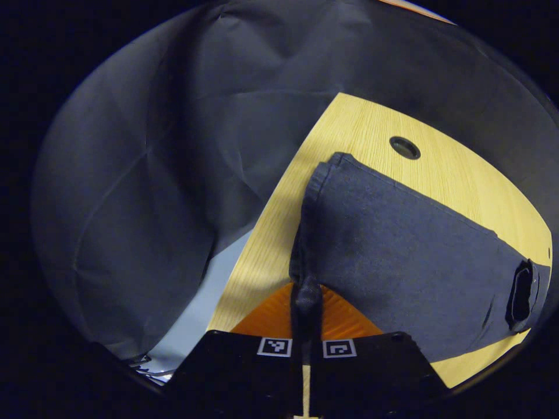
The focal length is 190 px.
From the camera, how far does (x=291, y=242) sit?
140 mm

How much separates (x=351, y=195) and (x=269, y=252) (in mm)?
87

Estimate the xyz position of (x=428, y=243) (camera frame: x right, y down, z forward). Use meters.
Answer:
(0.130, 0.034, 0.123)

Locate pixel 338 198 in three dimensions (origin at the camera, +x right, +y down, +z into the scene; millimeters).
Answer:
(49, -11, 150)

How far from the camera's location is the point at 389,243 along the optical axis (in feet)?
0.423

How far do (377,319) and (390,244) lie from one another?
0.070 metres

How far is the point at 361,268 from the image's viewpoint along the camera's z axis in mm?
124

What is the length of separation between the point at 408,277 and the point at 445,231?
0.226 ft

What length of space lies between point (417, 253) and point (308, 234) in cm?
9.6

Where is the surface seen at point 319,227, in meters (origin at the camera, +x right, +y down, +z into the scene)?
(0.031, 0.016, 0.141)

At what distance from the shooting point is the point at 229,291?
12.6cm

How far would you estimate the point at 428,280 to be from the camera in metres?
0.107

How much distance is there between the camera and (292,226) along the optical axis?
14.6cm

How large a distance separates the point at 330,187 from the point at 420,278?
12.0cm

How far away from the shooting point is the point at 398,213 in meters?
0.140

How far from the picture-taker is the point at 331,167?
16.1 centimetres

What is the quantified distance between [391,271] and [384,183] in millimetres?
92

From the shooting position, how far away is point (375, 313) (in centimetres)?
10.5
